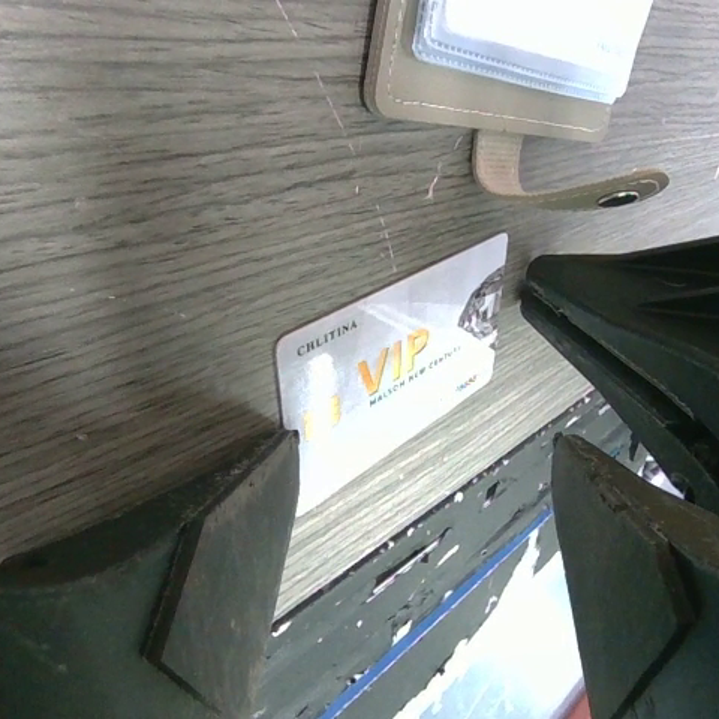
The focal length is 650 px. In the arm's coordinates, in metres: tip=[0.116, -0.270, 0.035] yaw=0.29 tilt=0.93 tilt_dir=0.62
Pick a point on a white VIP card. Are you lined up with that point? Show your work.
White VIP card: at (388, 360)
Spot straight below the gripper: (345, 401)
Error right in the picture ≈ 0.016 m
Error up in the picture ≈ 0.005 m
Picture right, in the arm's axes = (cos(yaw), sin(yaw)) = (cos(0.29), sin(0.29)) = (0.958, 0.286)
Picture up, in the arm's axes = (-sin(yaw), cos(yaw)) = (-0.286, 0.958)
Move = error right × picture right + error up × picture up = 0.016 × (0.958, 0.286) + 0.005 × (-0.286, 0.958) = (0.014, 0.009) m
Target = tip + move = (0.116, -0.270) + (0.014, 0.009) = (0.130, -0.261) m
Length of the move = √(0.014² + 0.009²) = 0.017 m
Lined up (within 0.02 m)? 0.017 < 0.02, so yes
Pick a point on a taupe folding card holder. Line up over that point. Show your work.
Taupe folding card holder: at (418, 90)
Spot straight below the gripper: (345, 401)
Error right in the picture ≈ 0.021 m
Error up in the picture ≈ 0.071 m
Picture right, in the arm's axes = (cos(yaw), sin(yaw)) = (cos(0.29), sin(0.29)) = (0.958, 0.286)
Picture up, in the arm's axes = (-sin(yaw), cos(yaw)) = (-0.286, 0.958)
Move = error right × picture right + error up × picture up = 0.021 × (0.958, 0.286) + 0.071 × (-0.286, 0.958) = (0.000, 0.074) m
Target = tip + move = (0.116, -0.270) + (0.000, 0.074) = (0.116, -0.196) m
Length of the move = √(0.000² + 0.074²) = 0.074 m
Lined up to begin with (within 0.02 m)? 0.074 ≥ 0.02, so no
